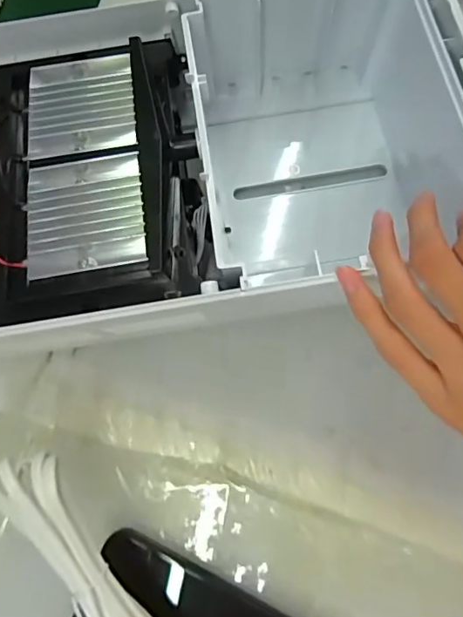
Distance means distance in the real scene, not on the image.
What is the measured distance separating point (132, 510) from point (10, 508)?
0.280 feet

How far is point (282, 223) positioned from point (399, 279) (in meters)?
0.174

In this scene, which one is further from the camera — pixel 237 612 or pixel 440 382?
pixel 237 612

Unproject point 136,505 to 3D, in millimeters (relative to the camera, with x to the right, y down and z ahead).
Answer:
(-61, 114, 376)

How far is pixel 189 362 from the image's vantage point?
1.274 feet

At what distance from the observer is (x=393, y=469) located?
367 mm

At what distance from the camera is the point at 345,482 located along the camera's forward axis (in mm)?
367

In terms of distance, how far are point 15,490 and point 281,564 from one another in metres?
0.168

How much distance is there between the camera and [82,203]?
0.319m

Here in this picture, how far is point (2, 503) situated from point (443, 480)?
26.0cm

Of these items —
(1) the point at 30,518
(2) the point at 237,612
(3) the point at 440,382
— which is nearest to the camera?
(3) the point at 440,382

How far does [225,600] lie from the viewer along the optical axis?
36.4cm

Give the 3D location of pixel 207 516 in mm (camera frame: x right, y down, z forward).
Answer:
(-16, 120, 376)

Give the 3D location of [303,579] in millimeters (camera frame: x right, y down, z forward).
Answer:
(44, 151, 371)

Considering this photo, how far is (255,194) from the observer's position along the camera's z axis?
0.399 metres

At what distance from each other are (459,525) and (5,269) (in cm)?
31.4

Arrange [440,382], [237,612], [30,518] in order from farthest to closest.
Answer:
[237,612] > [30,518] > [440,382]

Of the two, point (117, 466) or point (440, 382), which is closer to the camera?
point (440, 382)

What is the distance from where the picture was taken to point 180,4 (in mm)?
283

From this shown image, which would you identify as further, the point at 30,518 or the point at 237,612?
the point at 237,612

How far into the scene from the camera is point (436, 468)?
1.195 feet

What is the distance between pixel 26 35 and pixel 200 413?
0.926 ft

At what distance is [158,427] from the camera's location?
37.8 cm
